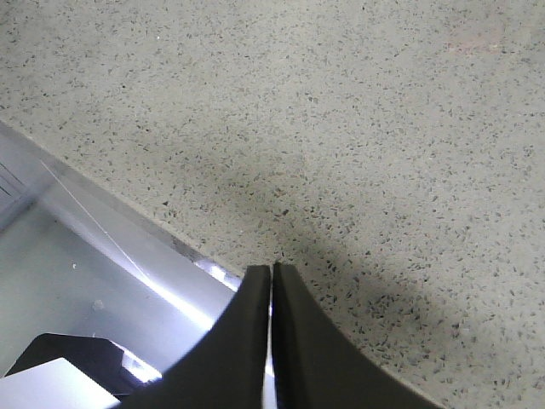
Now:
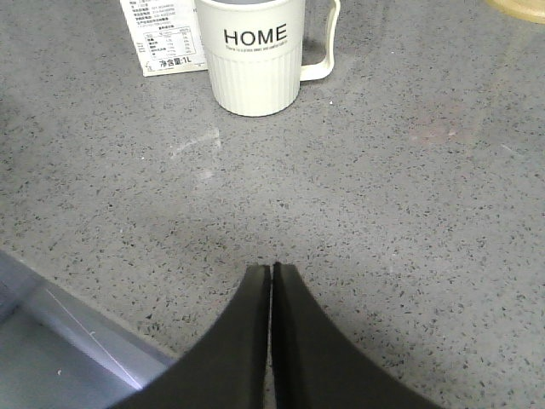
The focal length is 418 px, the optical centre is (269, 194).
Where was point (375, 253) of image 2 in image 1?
[409, 156]
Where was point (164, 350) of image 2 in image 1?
[181, 237]
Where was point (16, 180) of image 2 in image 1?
[21, 53]
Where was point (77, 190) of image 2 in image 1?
[88, 68]
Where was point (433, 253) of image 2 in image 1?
[472, 159]
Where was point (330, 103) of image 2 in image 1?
out of view
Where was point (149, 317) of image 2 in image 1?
[165, 203]
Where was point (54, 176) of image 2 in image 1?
[62, 52]
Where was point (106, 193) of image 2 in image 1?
[119, 74]
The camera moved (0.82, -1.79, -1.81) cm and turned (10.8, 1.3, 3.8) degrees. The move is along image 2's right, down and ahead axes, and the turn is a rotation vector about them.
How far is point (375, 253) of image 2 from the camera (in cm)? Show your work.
Same point in image 1: (409, 156)
Lens distortion: small
With the camera's turn undone = (409, 156) rotated by (-10.8, -1.3, -3.8) degrees = (398, 226)
Disparity in y = 226 − 253 = -27 px
Pixels from centre = 226 − 194 = 32 px
Depth = (focal length × move down − pixels from centre × move ahead) ÷ disparity = (418 × (-1.79) − 32 × (-1.81)) ÷ (-27) = (-748.22 − (-57.92)) ÷ (-27) = -690.3 ÷ (-27) = 25.6 cm
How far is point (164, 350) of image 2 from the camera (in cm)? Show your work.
Same point in image 1: (181, 237)
Lens distortion: small
With the camera's turn undone = (181, 237) rotated by (-10.8, -1.3, -3.8) degrees = (173, 326)
Disparity in y = 326 − 350 = -24 px
Pixels from centre = 326 − 194 = 132 px
Depth = (focal length × move down − pixels from centre × move ahead) ÷ disparity = (418 × (-1.79) − 132 × (-1.81)) ÷ (-24) = (-748.22 − (-238.92)) ÷ (-24) = -509.3 ÷ (-24) = 21.2 cm
